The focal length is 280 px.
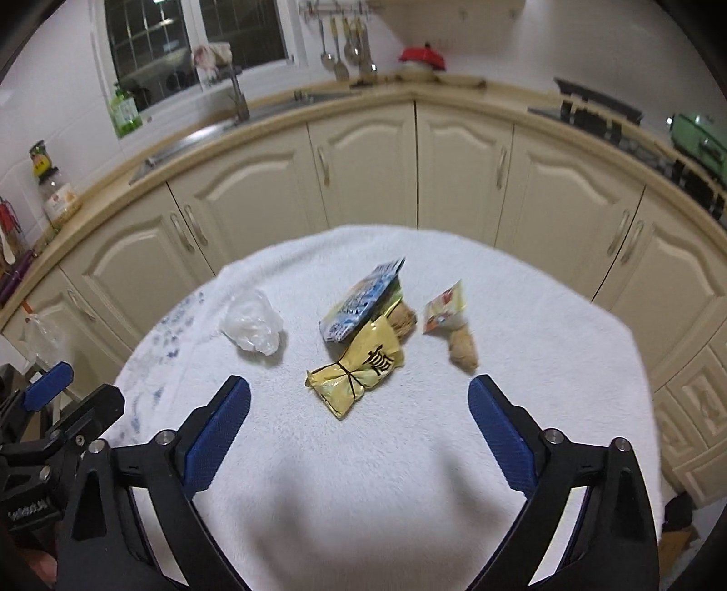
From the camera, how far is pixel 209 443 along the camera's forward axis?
7.2cm

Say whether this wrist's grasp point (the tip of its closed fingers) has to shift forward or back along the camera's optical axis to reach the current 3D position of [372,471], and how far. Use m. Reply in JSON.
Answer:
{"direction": "forward", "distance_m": 0.031}

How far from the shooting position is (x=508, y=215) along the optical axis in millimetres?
771

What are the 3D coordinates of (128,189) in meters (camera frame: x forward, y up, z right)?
(0.500, 0.280, -0.589)

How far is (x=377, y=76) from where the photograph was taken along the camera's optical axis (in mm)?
1118

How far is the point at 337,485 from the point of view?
155mm

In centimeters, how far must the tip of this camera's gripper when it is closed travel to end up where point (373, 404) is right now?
7.6

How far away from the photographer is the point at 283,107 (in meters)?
0.822

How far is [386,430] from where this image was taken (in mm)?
179

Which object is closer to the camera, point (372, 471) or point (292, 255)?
point (372, 471)

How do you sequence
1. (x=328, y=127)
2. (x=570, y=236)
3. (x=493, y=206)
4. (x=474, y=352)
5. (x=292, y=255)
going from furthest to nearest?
(x=493, y=206) > (x=328, y=127) > (x=570, y=236) > (x=292, y=255) > (x=474, y=352)

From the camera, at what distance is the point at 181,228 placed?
65.9 centimetres

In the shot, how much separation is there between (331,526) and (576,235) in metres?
0.830

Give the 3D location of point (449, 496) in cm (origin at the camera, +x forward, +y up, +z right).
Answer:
(14.0, -12.6, 5.9)

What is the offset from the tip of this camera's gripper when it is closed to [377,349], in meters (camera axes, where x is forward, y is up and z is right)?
(0.061, 0.001, 0.012)

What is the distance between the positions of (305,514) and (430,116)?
40.91 inches

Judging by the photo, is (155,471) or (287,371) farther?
(287,371)

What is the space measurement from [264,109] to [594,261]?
1.256 meters

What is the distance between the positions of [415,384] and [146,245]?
0.793 metres

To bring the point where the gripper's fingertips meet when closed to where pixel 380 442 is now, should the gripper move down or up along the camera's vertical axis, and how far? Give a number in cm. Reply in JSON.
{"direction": "down", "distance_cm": 6.2}

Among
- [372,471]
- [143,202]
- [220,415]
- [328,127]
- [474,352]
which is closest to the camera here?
[220,415]

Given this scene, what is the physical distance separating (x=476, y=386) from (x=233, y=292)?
0.870ft

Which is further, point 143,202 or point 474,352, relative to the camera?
point 143,202

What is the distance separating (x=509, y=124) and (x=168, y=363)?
890mm

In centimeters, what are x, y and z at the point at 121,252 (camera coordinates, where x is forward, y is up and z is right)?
(57.4, 12.9, -66.6)

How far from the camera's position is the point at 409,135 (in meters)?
0.880

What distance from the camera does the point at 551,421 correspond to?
0.513ft
